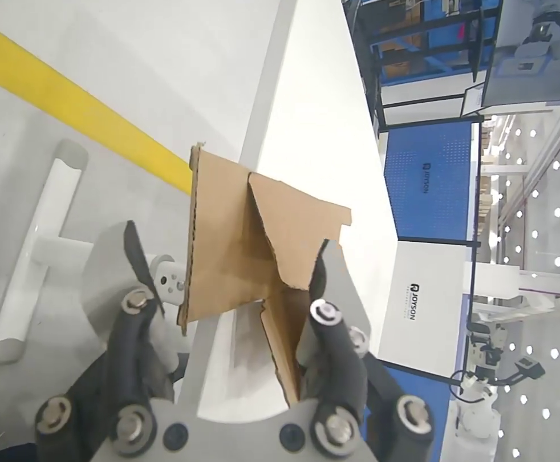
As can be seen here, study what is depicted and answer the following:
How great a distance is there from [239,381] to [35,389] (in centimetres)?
63.7

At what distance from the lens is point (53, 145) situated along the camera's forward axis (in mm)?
527

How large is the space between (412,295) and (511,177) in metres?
2.80

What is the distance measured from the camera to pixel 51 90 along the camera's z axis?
1.702 ft

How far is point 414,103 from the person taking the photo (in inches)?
128.15

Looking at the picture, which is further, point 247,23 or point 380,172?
point 247,23

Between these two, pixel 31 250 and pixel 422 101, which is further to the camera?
pixel 422 101

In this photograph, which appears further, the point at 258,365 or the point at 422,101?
the point at 422,101

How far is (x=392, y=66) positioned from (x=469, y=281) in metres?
2.35

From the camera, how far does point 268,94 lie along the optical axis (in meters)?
0.18

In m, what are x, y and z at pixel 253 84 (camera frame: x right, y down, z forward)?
(-0.116, -0.647, 1.221)

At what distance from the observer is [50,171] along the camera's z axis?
0.52m

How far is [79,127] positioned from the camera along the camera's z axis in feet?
1.89

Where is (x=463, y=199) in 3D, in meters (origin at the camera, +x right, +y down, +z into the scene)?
(2.038, -0.343, 3.303)

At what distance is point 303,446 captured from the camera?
54 mm

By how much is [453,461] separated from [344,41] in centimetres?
94.8

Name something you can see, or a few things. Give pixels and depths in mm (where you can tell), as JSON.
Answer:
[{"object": "carton", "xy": [254, 248]}, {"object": "table", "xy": [323, 126], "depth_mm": 262}]

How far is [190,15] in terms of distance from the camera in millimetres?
870
